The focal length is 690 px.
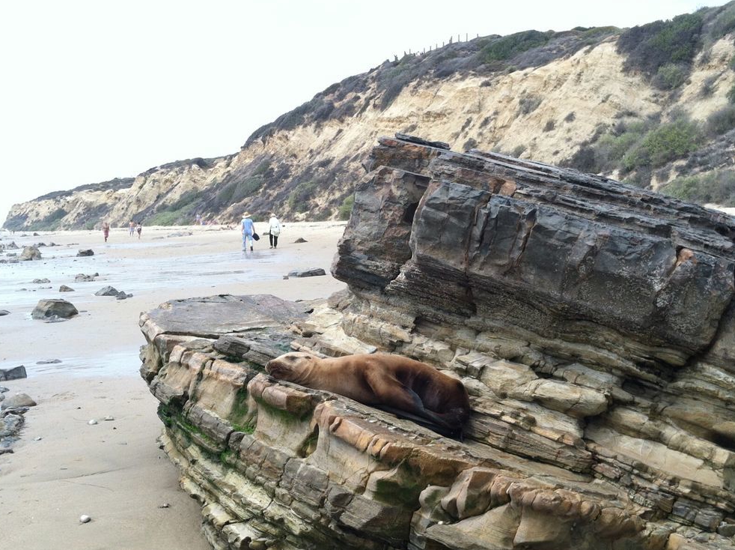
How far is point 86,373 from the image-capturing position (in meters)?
10.6

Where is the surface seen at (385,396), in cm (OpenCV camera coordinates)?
(15, 101, 573)

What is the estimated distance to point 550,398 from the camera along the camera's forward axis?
523 centimetres

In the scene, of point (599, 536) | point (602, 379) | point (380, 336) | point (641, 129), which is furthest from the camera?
point (641, 129)

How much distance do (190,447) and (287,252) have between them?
20.2 m

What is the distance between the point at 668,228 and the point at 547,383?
4.97ft

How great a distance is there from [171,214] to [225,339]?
62.5 metres

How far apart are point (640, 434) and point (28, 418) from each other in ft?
23.7

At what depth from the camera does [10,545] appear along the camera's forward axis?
565 centimetres

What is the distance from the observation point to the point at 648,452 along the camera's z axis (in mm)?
4801

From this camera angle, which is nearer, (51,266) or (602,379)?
(602,379)

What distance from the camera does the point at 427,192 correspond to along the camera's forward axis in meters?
6.21

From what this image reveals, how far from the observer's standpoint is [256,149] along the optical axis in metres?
63.8

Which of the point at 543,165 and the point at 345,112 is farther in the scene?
the point at 345,112

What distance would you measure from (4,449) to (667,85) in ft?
110

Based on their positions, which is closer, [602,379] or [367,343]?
[602,379]

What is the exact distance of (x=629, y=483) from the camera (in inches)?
186

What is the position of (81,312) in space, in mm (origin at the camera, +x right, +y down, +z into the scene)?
(-6398, 833, 15718)

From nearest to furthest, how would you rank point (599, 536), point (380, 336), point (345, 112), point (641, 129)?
point (599, 536), point (380, 336), point (641, 129), point (345, 112)

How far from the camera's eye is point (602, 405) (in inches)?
199

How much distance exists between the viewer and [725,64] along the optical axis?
31.1 metres

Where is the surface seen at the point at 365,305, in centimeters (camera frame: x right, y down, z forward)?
(-2, 32, 726)

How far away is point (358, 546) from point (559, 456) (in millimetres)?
1592
